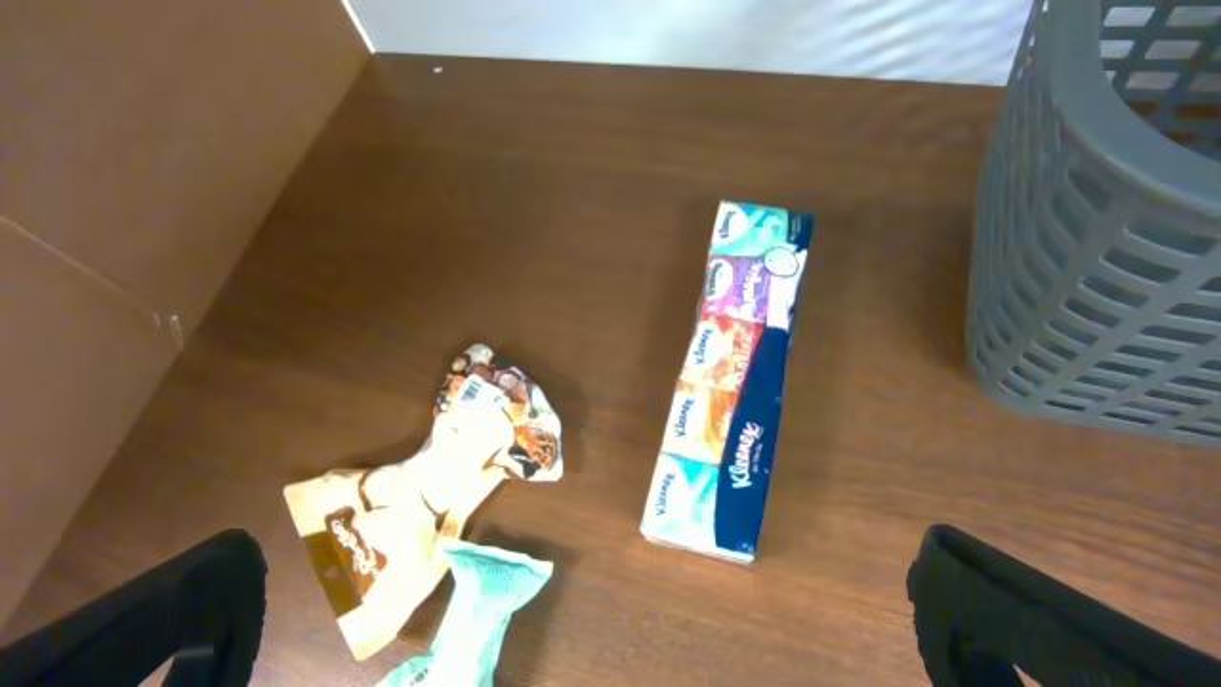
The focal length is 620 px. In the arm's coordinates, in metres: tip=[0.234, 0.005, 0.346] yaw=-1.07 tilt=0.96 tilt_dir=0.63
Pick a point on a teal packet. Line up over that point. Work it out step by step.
Teal packet: at (502, 579)
Where the gripper would land: (704, 650)
Gap right in the image ≈ -0.135 m
Gap up in the image ≈ 0.043 m
Image right, in the arm's axes = (cos(yaw), sin(yaw)) = (cos(-1.07), sin(-1.07)) = (0.480, -0.877)
Image up, in the arm's axes = (-sin(yaw), cos(yaw)) = (0.877, 0.480)
Move = gap right × image right + gap up × image up = -0.135 × (0.480, -0.877) + 0.043 × (0.877, 0.480) = (-0.027, 0.139) m
New position = tip + move = (0.234, 0.005) + (-0.027, 0.139) = (0.207, 0.144) m
Length of the move = √((-0.027)² + 0.139²) = 0.142 m
Lined up to begin with (within 0.02 m)? 0.142 ≥ 0.02, so no
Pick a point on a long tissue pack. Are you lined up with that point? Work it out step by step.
Long tissue pack: at (706, 504)
Where the gripper would land: (704, 650)
Gap right in the image ≈ 0.009 m
Gap up in the image ≈ 0.083 m
Image right, in the arm's axes = (cos(yaw), sin(yaw)) = (cos(-1.07), sin(-1.07)) = (0.480, -0.877)
Image up, in the arm's axes = (-sin(yaw), cos(yaw)) = (0.877, 0.480)
Move = gap right × image right + gap up × image up = 0.009 × (0.480, -0.877) + 0.083 × (0.877, 0.480) = (0.077, 0.032) m
New position = tip + move = (0.234, 0.005) + (0.077, 0.032) = (0.311, 0.037) m
Length of the move = √(0.077² + 0.032²) = 0.083 m
Lined up (within 0.02 m)? 0.083 ≥ 0.02, so no
